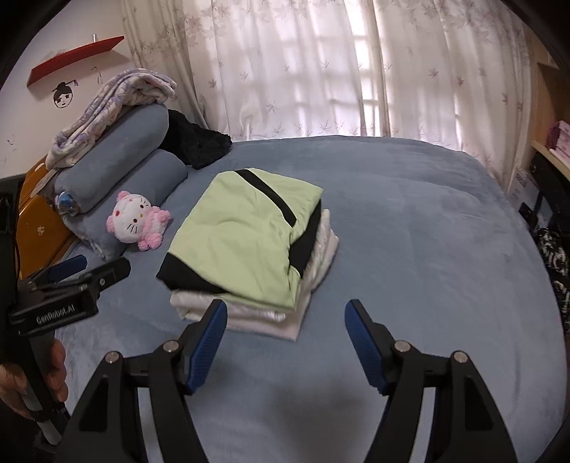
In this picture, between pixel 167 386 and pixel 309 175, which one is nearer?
pixel 167 386

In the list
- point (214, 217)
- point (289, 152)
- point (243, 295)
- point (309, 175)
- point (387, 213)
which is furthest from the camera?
point (289, 152)

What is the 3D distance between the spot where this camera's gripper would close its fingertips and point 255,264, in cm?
21.3

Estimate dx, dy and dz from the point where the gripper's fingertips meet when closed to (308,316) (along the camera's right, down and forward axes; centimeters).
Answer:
(4.1, 10.2, 27.8)

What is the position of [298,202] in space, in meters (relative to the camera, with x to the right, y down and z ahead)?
(0.022, -0.083, 0.414)

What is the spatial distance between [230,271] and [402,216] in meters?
0.474

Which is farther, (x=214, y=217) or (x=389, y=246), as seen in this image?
(x=389, y=246)

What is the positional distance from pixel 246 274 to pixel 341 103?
1026mm

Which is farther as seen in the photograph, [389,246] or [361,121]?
[361,121]

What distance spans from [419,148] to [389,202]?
0.486 m

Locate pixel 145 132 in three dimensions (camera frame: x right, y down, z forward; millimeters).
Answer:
(-584, -468, 673)

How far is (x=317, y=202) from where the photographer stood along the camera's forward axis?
1.402 ft

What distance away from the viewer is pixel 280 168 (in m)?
0.826

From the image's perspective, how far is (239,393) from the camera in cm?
31.6

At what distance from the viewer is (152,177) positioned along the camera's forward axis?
75.6 centimetres

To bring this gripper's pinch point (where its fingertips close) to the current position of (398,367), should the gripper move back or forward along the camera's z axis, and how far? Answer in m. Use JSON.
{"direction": "back", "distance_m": 0.065}

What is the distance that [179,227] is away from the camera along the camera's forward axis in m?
0.692

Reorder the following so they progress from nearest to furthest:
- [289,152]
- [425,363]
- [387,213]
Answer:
1. [425,363]
2. [387,213]
3. [289,152]

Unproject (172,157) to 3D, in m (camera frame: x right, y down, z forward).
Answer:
(-0.534, -0.409, 0.861)

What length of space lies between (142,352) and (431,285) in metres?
0.675

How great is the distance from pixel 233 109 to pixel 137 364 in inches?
51.49

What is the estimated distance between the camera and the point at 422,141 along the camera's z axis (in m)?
0.869

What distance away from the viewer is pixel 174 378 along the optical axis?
0.069 m

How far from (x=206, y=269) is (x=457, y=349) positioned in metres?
0.489

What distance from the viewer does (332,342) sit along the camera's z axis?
0.360 m

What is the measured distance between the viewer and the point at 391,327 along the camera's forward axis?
1.163 feet

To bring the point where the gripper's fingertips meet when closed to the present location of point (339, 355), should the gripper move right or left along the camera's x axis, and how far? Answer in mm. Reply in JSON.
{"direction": "right", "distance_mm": 92}
